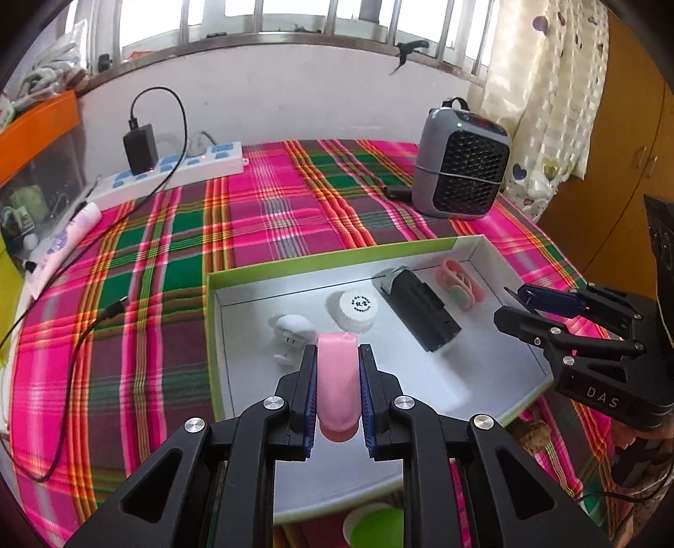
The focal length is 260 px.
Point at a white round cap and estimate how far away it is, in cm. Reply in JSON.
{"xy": [357, 311], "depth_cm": 16.6}
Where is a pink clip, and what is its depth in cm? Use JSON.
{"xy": [453, 276], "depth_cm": 20.0}
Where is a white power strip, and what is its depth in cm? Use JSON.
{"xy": [221, 160], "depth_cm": 29.0}
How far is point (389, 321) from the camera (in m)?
0.184
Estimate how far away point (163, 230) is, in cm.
22.6
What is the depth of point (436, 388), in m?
0.154
